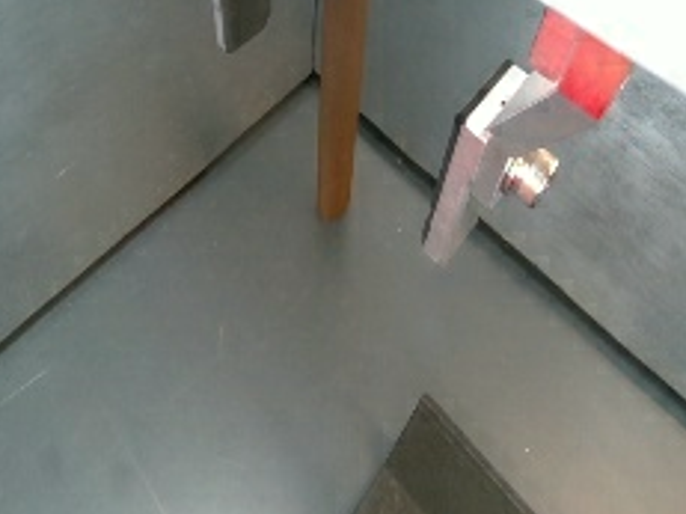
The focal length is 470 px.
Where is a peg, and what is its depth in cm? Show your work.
Pixel: (343, 81)
Endpoints: (322, 78), (364, 79)
Size in the image = √((364 - 322)² + (79 - 78)²) = 42 px
Physical size ≈ 2.4 cm
Distance = focal length · physical size / size in the image = 470 · 2.4 / 42 = 26.9 cm
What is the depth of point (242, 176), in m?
0.368
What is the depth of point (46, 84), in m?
0.303
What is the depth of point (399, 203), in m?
0.356
